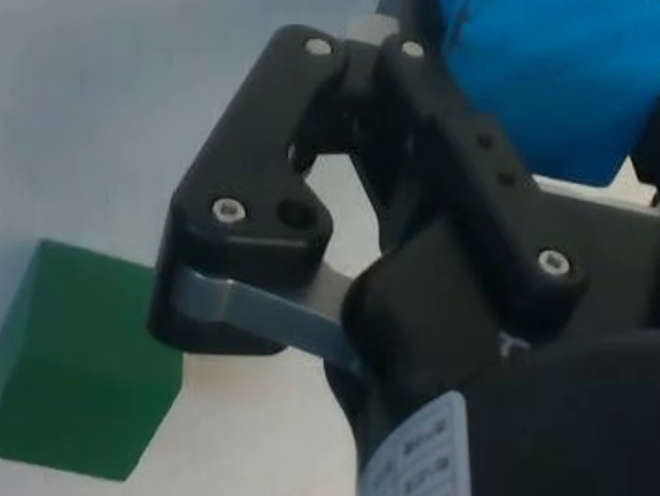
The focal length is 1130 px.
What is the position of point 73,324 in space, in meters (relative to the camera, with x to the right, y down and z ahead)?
(-0.078, 0.023, 0.351)

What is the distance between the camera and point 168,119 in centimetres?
34.4

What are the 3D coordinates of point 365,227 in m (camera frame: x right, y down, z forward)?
(0.012, -0.007, 0.380)

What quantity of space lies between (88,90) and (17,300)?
8.4cm

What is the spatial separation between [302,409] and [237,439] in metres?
0.029

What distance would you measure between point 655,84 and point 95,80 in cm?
18.5

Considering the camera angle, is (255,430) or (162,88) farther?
(255,430)

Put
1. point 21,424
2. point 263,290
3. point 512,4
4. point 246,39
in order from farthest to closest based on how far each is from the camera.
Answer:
point 21,424
point 246,39
point 512,4
point 263,290

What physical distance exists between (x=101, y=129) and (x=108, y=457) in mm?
105

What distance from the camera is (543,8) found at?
0.619 ft

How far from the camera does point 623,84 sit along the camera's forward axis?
198 millimetres

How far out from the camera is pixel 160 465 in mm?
454

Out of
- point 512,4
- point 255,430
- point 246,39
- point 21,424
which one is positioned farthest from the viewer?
point 255,430

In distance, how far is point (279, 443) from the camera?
45.1 centimetres

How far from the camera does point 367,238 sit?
0.384 m

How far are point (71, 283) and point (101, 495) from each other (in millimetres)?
133

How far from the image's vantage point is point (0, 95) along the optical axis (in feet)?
1.095

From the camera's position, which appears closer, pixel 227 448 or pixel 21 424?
pixel 21 424

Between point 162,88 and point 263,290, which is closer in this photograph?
point 263,290

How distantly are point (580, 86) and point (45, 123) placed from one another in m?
0.193

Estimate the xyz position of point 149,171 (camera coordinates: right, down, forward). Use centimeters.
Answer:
(-5.6, -2.4, 35.7)

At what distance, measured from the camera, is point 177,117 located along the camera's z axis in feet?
1.126

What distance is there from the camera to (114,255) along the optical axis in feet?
1.242
